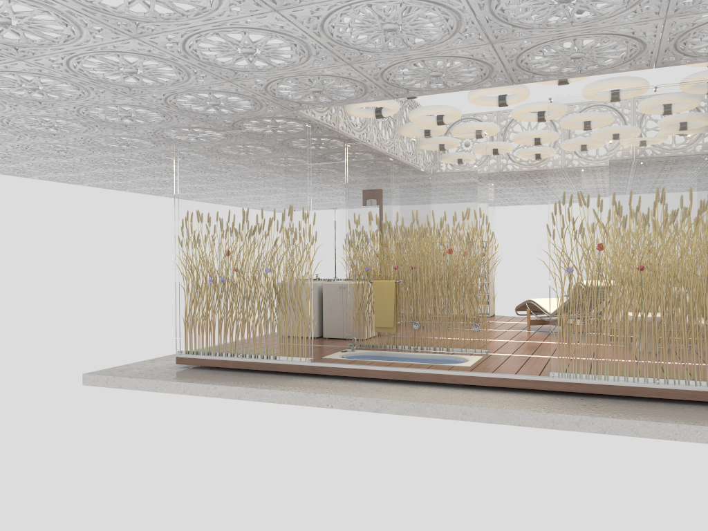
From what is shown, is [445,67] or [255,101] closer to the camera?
[445,67]

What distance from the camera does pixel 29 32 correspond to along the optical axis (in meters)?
4.48

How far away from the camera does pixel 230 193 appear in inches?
278

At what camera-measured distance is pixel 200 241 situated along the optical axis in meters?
7.22

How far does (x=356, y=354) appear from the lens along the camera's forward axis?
24.4 feet

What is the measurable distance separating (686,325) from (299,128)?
167 inches

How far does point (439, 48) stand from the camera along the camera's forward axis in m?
4.89

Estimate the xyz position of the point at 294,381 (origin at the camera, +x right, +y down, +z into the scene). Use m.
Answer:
(-0.63, 1.23, 6.51)

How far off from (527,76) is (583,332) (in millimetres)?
2423

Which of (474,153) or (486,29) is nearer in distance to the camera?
(486,29)

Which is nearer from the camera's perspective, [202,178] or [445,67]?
[445,67]

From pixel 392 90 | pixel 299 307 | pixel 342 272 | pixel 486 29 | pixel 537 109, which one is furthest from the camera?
pixel 342 272

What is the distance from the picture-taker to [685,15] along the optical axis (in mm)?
4273

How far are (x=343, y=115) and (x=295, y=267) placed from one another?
2.55 m

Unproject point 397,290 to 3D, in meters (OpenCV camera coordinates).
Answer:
(0.54, 0.31, 7.59)

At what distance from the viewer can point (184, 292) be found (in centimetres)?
732

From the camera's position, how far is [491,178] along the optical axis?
1275 centimetres

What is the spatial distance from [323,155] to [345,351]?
3685mm

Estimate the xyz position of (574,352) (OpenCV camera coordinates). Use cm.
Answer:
(202, 79, 561)

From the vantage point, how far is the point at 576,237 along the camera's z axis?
18.4 feet

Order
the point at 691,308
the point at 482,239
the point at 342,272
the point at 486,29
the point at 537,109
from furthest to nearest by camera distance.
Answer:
the point at 342,272
the point at 537,109
the point at 482,239
the point at 691,308
the point at 486,29

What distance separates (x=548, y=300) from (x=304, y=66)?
18.9 feet

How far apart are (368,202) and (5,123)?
176 inches
